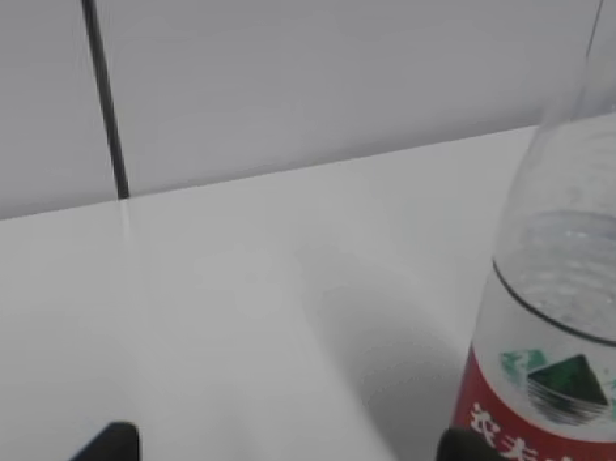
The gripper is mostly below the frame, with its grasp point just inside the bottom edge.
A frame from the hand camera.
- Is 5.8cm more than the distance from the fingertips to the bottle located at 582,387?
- no
